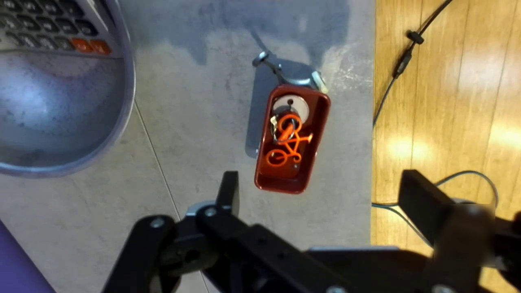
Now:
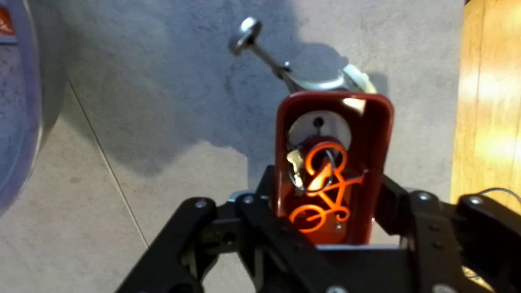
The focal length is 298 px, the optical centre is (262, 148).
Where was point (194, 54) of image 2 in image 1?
[206, 65]
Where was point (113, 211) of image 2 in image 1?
[147, 165]
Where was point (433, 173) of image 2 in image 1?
[360, 148]
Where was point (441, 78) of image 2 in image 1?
[362, 87]
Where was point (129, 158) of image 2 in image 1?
[161, 130]
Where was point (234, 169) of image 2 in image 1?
[230, 140]
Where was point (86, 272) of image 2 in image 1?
[125, 207]
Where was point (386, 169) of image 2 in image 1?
[329, 145]
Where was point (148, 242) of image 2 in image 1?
[170, 187]
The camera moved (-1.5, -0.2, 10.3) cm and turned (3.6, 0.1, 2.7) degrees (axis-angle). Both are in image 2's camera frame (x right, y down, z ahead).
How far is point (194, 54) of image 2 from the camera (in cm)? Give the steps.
Same point in image 1: (206, 65)
Lens distortion: small
Corrected for the turn = (206, 65) rotated by (-3.6, -0.1, -2.7) degrees = (203, 88)
Parallax in y = 88 - 54 = 34 px
Pixels from centre = 88 - 148 = -60 px
Depth = (focal length × move down - pixels from centre × move ahead) / parallax = (298 × (-0.2) - (-60) × 10.3) / 34 = (-59.6 - (-618)) / 34 = 558.4 / 34 = 16.4 cm
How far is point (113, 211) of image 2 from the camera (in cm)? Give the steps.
Same point in image 1: (147, 165)
Lens distortion: small
Corrected for the turn = (147, 165) rotated by (-3.6, -0.1, -2.7) degrees = (147, 189)
Parallax in x = 147 - 113 = 34 px
Pixels from centre = 147 - 262 = -115 px
Depth = (focal length × move right - pixels from centre × move ahead) / parallax = (298 × (-1.5) - (-115) × 10.3) / 34 = (-447 - (-1184.5)) / 34 = 737.5 / 34 = 21.7 cm
